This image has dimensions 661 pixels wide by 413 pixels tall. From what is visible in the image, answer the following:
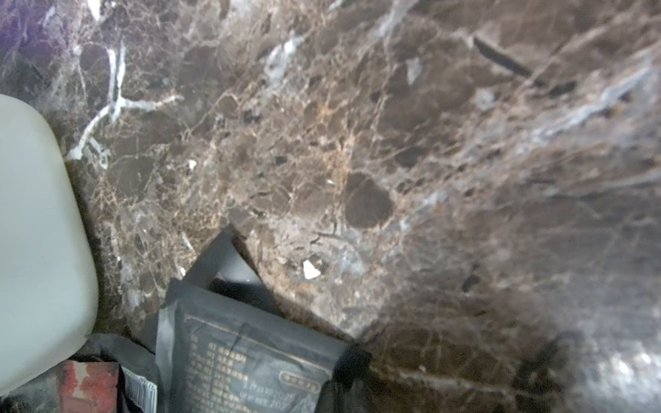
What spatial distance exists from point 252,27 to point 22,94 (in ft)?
0.616

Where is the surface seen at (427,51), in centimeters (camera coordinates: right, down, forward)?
(2.7, -4.0, 8.3)

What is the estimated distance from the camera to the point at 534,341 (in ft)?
0.235

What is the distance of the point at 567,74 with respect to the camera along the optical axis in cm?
6.8

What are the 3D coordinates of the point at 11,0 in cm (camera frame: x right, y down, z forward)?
(-19.9, -12.0, 19.5)

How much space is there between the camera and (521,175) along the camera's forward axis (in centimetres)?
7.2

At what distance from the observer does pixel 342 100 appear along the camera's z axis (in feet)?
0.311

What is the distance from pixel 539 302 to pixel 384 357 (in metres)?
0.046

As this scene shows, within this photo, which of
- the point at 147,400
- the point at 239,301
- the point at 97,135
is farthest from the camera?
the point at 97,135

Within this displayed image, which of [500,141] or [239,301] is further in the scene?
[239,301]

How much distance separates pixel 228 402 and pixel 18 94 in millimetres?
230

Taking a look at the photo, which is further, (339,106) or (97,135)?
(97,135)

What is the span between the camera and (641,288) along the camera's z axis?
6.2 centimetres

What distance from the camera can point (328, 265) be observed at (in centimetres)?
9.9

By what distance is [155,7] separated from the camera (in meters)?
0.134

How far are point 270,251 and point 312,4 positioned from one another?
0.260 feet

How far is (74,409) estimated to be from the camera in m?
0.162

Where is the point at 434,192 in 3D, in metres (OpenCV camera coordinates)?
(0.029, -0.003, 0.082)

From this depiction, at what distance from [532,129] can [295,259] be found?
0.259ft

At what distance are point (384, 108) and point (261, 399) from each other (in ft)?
0.329

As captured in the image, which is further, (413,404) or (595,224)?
(413,404)

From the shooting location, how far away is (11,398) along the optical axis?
0.232 meters

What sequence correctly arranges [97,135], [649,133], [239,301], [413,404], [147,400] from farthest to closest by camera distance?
[97,135], [147,400], [239,301], [413,404], [649,133]
